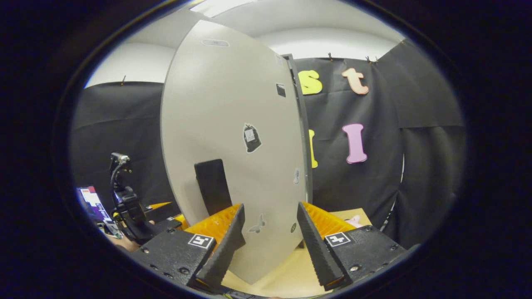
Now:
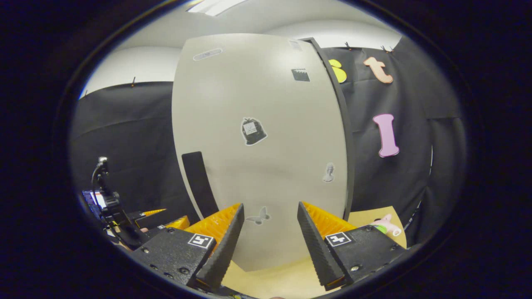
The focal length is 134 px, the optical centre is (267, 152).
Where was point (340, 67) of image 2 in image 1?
[317, 78]
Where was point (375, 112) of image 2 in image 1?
[346, 121]
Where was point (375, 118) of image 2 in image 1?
[344, 128]
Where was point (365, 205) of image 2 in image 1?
[332, 207]
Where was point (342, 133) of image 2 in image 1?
[301, 142]
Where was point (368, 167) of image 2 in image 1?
[336, 172]
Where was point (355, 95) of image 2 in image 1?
[327, 106]
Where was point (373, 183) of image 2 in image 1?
[341, 187]
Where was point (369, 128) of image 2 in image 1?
[338, 136]
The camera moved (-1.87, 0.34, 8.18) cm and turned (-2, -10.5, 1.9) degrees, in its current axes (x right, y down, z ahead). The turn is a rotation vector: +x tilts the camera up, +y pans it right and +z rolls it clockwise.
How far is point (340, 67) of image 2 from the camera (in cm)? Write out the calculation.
Same point in image 1: (317, 78)
Lens distortion: too large to triangulate
Depth by eye ≈ 85.4 cm
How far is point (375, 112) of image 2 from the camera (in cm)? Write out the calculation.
Same point in image 1: (346, 121)
Lens distortion: too large to triangulate
Depth by eye ≈ 73.1 cm
